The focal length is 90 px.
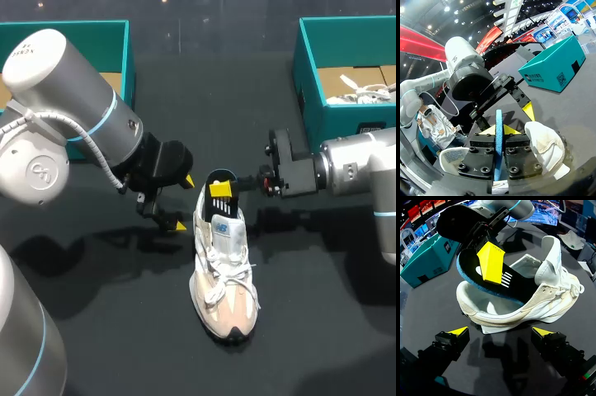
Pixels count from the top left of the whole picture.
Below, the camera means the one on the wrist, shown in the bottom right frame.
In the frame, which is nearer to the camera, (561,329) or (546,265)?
(546,265)

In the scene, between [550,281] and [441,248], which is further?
[441,248]

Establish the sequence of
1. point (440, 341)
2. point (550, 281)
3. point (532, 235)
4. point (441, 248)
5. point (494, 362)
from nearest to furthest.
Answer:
point (440, 341)
point (550, 281)
point (494, 362)
point (441, 248)
point (532, 235)

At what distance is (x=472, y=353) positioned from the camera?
0.17 meters

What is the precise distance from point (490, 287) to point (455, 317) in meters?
0.18

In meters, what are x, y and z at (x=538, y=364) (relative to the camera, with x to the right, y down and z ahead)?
(0.085, 0.149, 0.133)

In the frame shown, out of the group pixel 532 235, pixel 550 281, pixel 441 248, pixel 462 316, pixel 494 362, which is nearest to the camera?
pixel 550 281

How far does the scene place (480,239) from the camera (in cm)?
9.5

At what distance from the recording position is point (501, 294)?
0.09 meters

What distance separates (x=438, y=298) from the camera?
0.26 m

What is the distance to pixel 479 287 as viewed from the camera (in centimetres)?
7.8

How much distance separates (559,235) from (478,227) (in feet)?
6.63

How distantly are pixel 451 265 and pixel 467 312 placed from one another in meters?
0.33

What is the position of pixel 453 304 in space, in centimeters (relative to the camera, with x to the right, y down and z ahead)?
(-13.2, 1.9, 23.4)

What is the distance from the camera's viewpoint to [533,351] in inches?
5.92

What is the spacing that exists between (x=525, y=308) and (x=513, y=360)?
130 mm

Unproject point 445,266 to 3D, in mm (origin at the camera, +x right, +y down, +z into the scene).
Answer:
(-222, -131, 297)

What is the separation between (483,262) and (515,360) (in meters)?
0.19

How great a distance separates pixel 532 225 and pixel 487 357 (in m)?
0.89

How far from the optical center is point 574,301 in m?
0.14

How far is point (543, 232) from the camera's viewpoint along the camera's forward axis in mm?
414

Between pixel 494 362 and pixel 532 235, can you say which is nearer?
pixel 494 362

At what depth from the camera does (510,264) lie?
0.28 meters
